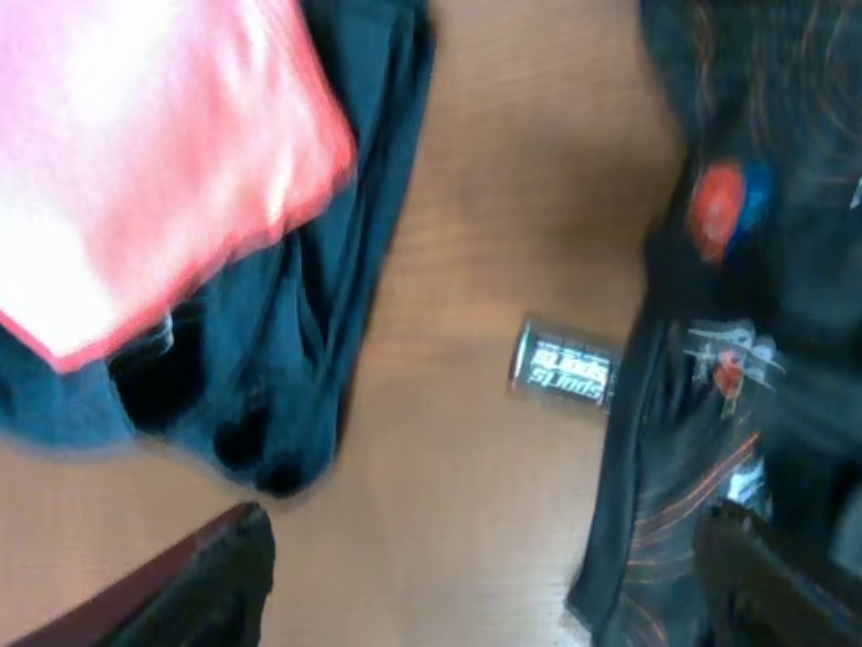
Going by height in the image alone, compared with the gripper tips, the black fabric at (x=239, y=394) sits higher.
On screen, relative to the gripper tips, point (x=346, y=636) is lower.
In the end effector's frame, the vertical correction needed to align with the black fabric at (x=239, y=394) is 64 mm down.
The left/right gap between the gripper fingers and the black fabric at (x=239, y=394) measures 104 mm left.
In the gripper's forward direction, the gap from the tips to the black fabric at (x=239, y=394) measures 138 mm.
